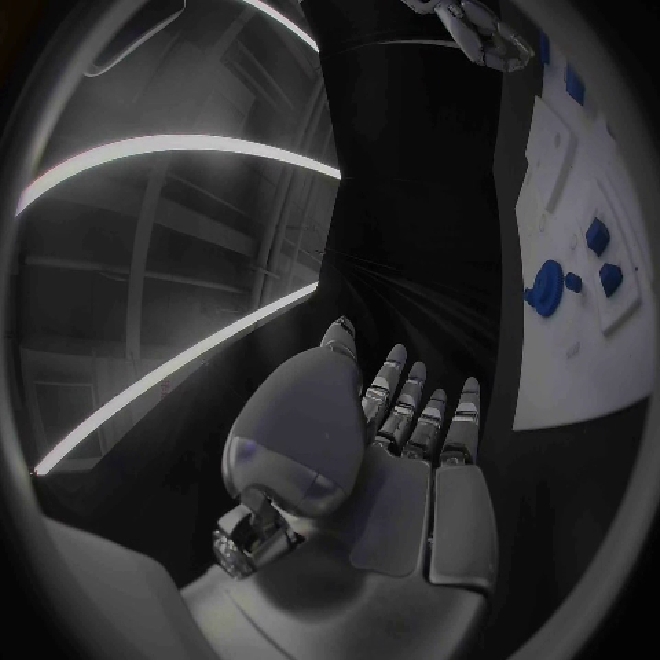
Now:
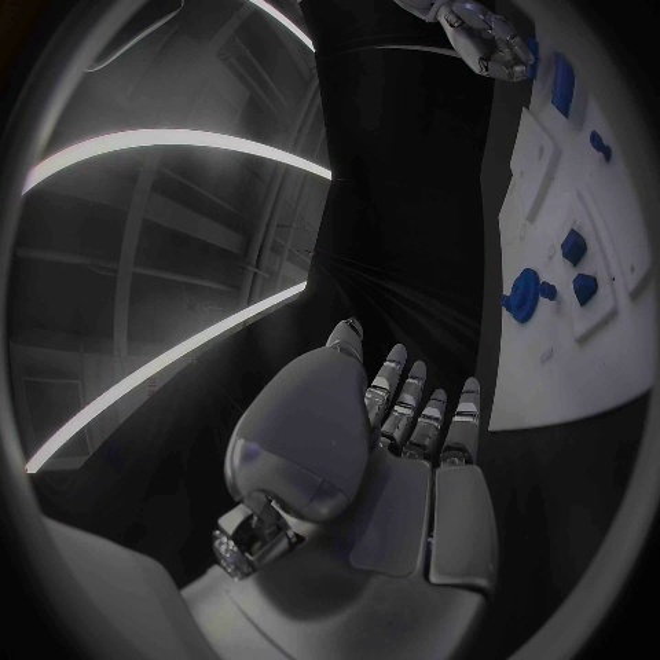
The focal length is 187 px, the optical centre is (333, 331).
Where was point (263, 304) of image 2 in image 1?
[274, 305]
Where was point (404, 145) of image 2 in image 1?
[414, 140]
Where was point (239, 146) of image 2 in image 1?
[247, 149]
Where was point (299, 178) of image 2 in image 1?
[307, 178]
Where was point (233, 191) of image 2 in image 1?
[242, 194]
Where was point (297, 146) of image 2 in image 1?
[305, 146]
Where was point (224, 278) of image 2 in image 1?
[236, 280]
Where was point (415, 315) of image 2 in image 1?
[430, 313]
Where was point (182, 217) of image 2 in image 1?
[192, 222]
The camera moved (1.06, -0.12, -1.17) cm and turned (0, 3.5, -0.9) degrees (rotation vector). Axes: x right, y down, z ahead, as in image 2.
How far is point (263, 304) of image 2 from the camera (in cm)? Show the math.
In image 1: (274, 305)
Lens distortion: small
With the camera's turn undone = (274, 305) rotated by (0, -3.5, 0.9) degrees = (262, 303)
Shift in x = 262 − 263 = -1 px, too small to triangulate
Estimated depth ≈ 187.1 cm
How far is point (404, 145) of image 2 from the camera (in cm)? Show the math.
In image 1: (414, 140)
Lens distortion: too large to triangulate
Estimated depth ≈ 92.7 cm
